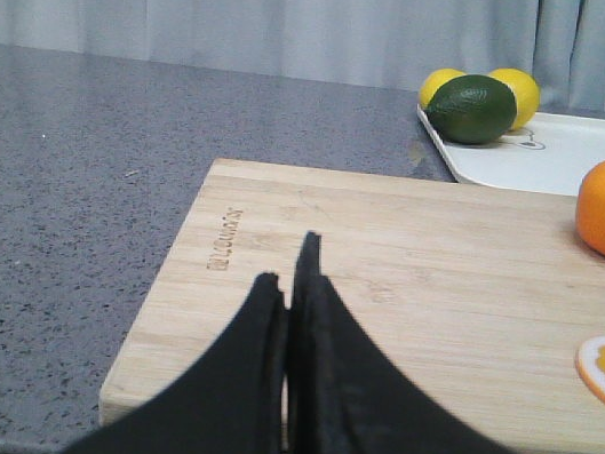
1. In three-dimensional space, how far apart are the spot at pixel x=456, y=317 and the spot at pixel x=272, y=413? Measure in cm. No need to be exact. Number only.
19
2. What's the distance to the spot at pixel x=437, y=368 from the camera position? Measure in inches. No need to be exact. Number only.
9
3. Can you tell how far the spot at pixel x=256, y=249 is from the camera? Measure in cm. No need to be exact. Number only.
29
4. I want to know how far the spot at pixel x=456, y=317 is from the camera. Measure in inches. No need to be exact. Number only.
10
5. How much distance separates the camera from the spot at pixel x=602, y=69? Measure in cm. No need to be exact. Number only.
75
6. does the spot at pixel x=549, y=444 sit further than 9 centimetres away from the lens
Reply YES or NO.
YES.
